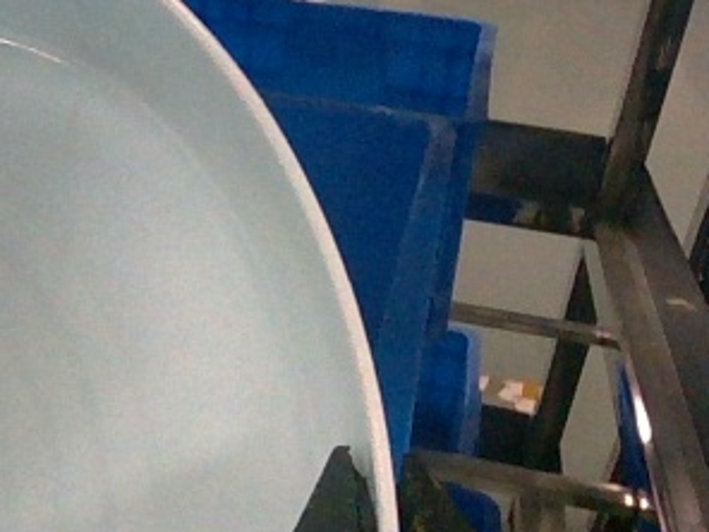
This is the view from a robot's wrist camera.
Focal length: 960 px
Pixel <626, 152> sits 40 in from the camera.
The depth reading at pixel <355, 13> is 40 in.
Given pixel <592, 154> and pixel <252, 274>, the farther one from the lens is pixel <592, 154>.
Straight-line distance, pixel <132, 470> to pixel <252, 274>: 1 in.
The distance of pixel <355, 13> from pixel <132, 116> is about 37 in.
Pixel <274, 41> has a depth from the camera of 41 in.
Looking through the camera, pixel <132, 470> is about 5 in away.
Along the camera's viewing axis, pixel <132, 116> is 5 in out.
